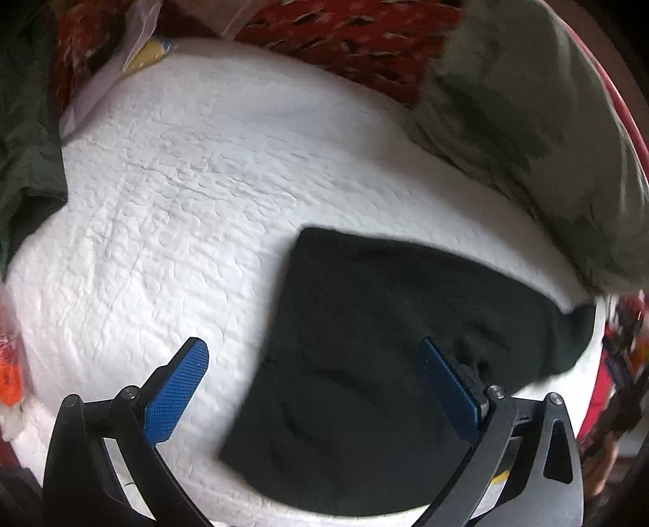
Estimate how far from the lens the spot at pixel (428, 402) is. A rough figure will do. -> Maybe 17 cm.
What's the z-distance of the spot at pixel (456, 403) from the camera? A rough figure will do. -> The spot at pixel (456, 403) sits about 7 cm away.
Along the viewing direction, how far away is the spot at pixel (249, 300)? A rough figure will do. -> That's 18 cm.
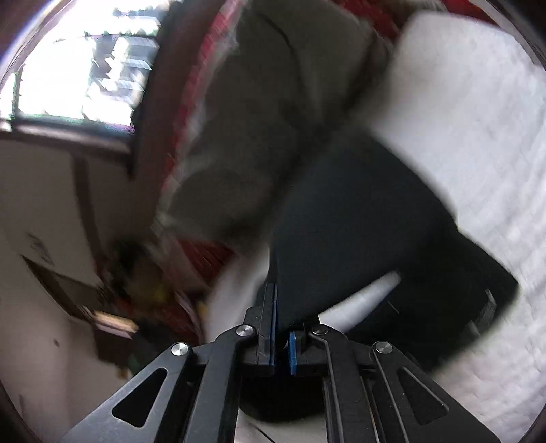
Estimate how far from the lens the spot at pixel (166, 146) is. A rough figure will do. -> Maybe 68 cm.
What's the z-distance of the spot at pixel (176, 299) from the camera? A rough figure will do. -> The spot at pixel (176, 299) sits about 100 cm away.
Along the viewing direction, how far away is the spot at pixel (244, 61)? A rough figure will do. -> That's 24 cm.
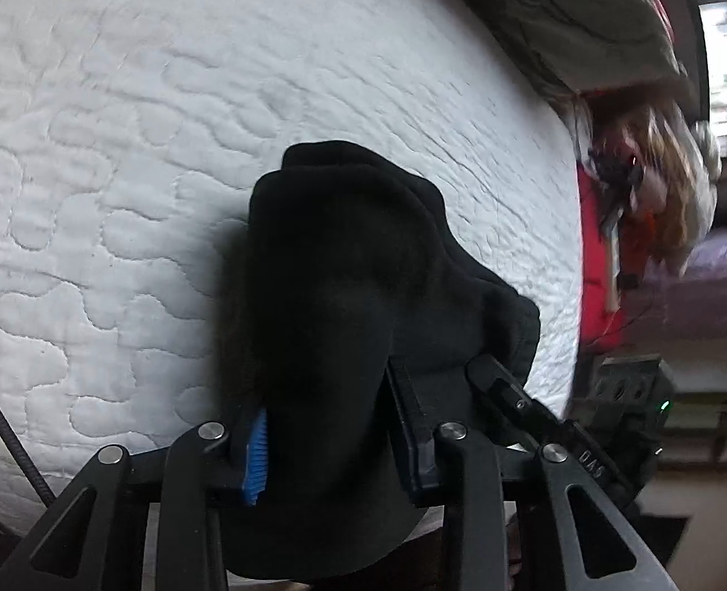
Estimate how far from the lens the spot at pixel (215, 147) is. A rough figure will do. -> Maybe 11 cm.
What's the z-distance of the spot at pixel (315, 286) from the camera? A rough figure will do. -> The spot at pixel (315, 286) sits about 10 cm away.
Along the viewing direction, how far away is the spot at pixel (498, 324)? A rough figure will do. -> That's 17 cm.
